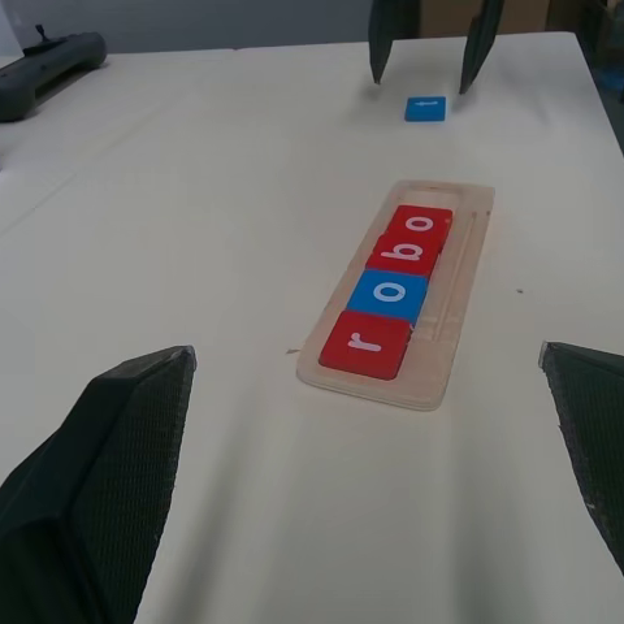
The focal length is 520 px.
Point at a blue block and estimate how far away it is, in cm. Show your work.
Position in the image: (385, 293)
Endpoints: (356, 285), (423, 302)
Size in pixels = √((423 - 356)² + (302 - 285)²) = 69 px
Real size ≈ 3.6 cm
Depth = focal length × real size / size in pixels = 520 × 3.6 / 69 = 27.1 cm
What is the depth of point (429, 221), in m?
0.310
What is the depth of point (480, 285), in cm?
27.7
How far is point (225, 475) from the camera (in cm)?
20.5
